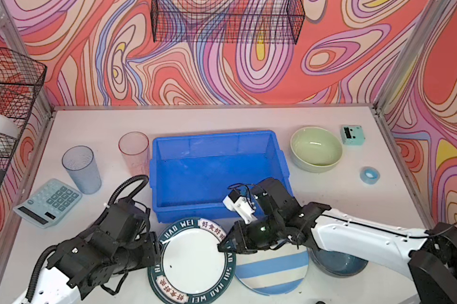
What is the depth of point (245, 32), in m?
1.083
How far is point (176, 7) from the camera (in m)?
1.014
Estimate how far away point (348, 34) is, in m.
1.086
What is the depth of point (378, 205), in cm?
100.5
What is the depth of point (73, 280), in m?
0.504
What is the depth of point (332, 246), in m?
0.603
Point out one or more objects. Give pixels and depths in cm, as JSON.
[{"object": "blue tape roll", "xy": [366, 179], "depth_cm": 104.3}]
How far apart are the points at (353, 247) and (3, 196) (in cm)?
91.7
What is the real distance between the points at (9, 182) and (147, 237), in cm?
56.7
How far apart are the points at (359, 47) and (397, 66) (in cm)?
15.3
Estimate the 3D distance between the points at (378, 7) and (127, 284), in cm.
103.3
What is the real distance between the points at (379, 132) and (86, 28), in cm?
100.9
